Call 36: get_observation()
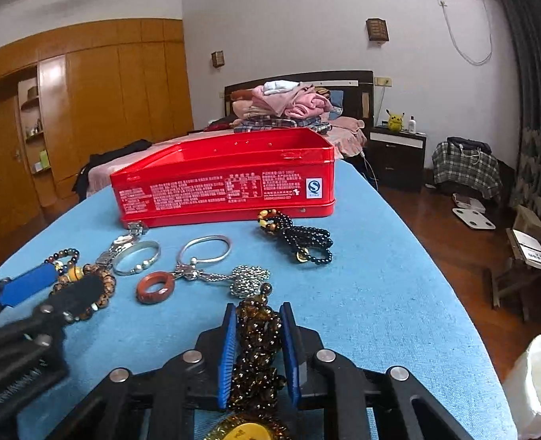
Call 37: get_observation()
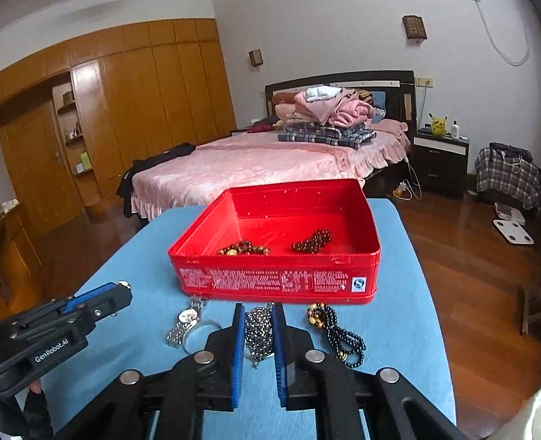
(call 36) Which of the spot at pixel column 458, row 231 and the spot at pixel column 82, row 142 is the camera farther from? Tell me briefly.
Probably the spot at pixel column 82, row 142.

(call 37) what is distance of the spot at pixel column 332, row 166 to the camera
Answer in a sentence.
It's roughly 115 centimetres from the lens.

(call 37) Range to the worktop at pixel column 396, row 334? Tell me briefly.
Close to 20 centimetres.

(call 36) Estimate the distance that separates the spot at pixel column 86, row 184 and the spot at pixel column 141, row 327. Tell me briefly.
About 194 centimetres, straight-line.

